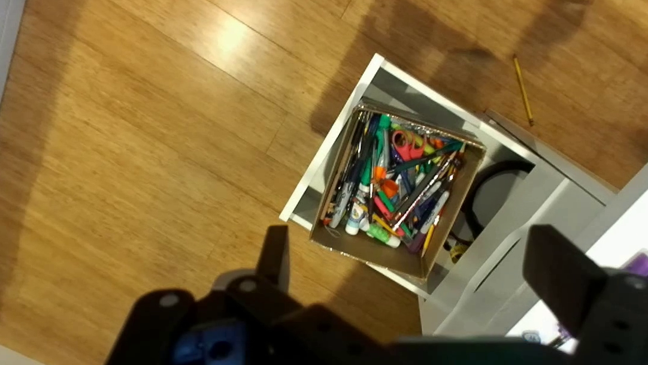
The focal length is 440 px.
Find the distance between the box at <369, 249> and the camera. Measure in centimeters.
It's roughly 74.3cm from the lens.

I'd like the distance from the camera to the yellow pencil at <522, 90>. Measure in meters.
1.139m.

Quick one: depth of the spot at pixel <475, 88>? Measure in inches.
Somewhere near 45.7in.

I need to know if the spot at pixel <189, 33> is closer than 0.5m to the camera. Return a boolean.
False

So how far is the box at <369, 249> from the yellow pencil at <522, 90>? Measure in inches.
Roughly 26.9in.

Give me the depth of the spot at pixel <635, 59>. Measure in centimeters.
Roughly 108.2cm from the viewpoint.

